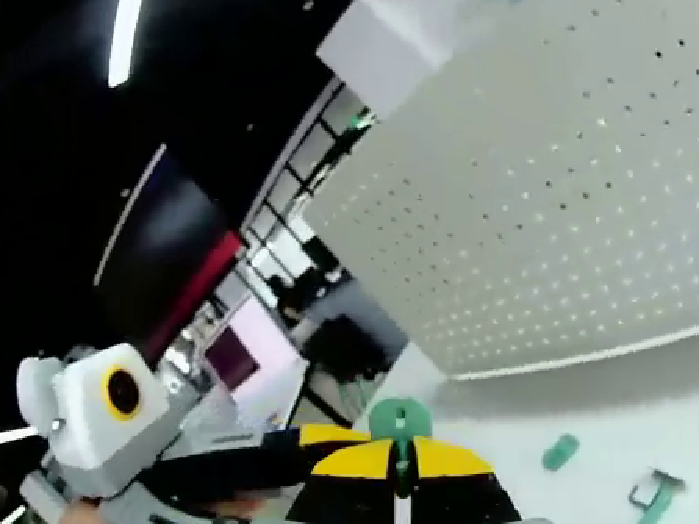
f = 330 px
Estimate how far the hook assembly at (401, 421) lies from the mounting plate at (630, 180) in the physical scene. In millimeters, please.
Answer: Approximately 265 mm.
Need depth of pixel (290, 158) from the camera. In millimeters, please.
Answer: Roughly 4648 mm from the viewpoint.
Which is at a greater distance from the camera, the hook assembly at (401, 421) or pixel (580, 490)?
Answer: The farther one is pixel (580, 490).
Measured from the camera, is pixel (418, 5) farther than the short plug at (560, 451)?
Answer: yep
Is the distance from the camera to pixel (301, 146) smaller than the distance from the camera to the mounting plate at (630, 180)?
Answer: nope
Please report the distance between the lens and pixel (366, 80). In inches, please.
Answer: I'd say 102.8 in.
